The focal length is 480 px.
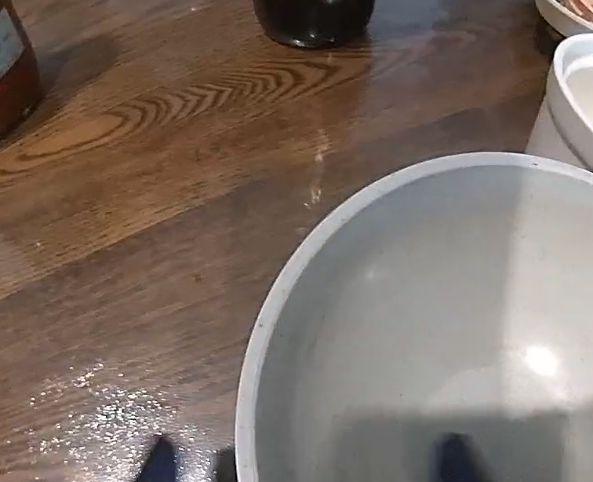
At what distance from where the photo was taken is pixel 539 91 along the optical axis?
223 millimetres

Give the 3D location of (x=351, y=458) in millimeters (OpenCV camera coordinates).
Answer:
(14, 55, 114)

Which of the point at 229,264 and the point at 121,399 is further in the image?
the point at 229,264

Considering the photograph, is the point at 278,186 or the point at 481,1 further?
the point at 481,1

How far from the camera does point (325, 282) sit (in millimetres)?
110

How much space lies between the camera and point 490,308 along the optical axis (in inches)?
5.37

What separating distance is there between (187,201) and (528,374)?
0.141 m

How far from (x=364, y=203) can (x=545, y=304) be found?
0.223 ft

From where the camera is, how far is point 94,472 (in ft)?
0.441

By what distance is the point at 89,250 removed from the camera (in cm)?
18.1

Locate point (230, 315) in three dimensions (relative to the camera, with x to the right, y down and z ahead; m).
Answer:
(-0.023, 0.025, 0.163)

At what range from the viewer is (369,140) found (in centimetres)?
20.4

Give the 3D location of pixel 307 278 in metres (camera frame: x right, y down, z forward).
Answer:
(0.002, 0.008, 0.106)

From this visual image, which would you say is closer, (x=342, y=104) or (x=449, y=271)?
(x=449, y=271)

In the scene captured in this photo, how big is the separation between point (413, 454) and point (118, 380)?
0.330 ft

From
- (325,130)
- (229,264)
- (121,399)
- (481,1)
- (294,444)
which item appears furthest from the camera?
(481,1)

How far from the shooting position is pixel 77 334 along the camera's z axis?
16.2 centimetres

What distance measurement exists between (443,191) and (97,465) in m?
0.134

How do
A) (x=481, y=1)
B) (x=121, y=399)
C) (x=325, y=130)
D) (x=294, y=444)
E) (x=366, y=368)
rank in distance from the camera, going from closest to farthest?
(x=294, y=444), (x=366, y=368), (x=121, y=399), (x=325, y=130), (x=481, y=1)

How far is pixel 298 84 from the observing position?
8.85 inches

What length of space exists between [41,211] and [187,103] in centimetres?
8.4

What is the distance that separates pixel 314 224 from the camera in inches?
7.14
